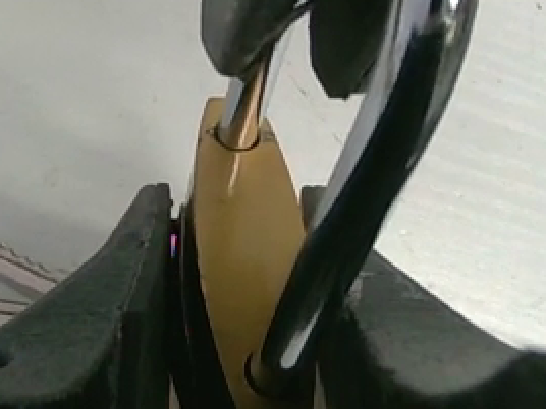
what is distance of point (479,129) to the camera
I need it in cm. About 20.4 cm
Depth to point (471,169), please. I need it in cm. About 19.9 cm
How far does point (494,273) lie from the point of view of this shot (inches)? About 7.5 in
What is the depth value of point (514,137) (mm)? About 205 mm
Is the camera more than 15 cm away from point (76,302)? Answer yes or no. No
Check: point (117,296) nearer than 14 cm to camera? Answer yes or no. Yes
